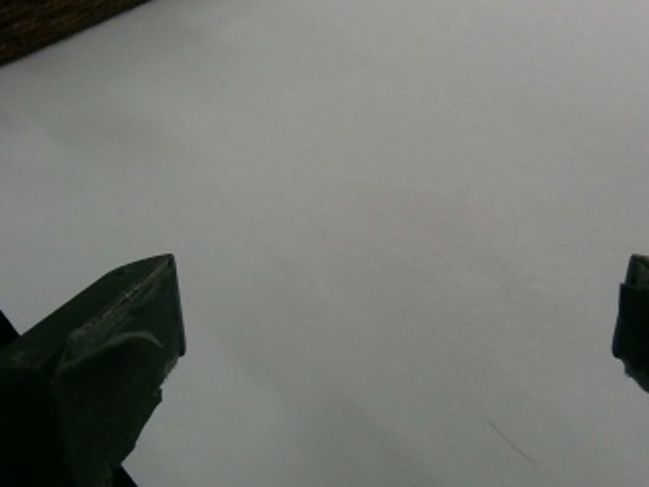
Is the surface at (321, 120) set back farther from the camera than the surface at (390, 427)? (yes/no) yes
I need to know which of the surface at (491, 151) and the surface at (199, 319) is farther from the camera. the surface at (491, 151)
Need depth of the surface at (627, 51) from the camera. 0.303 m
